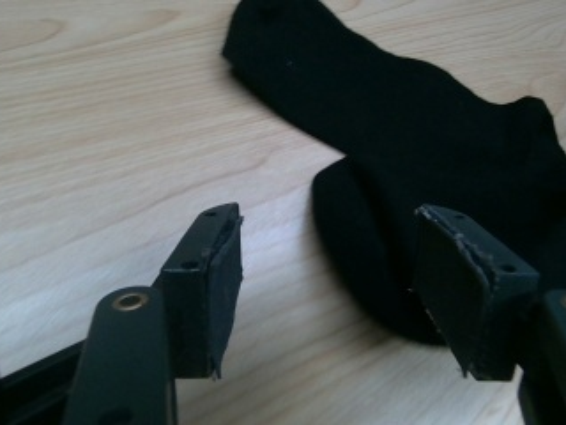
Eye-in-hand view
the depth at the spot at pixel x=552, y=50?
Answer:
About 263 mm
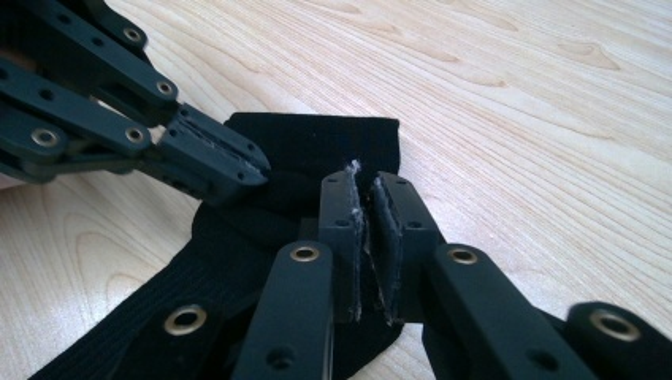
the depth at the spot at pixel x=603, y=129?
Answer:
About 188 mm
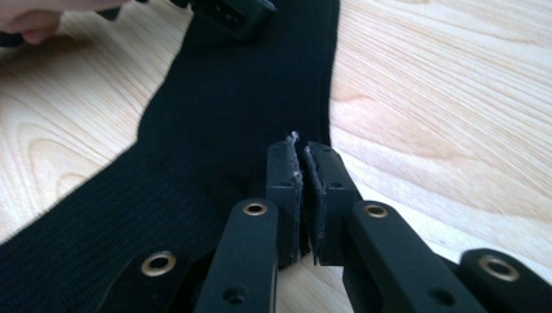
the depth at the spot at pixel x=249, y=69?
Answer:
About 153 mm
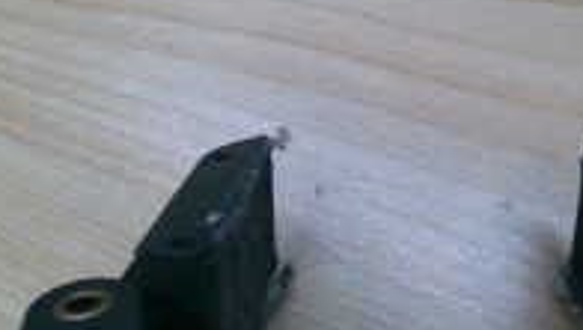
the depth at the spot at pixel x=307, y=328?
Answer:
About 102 mm
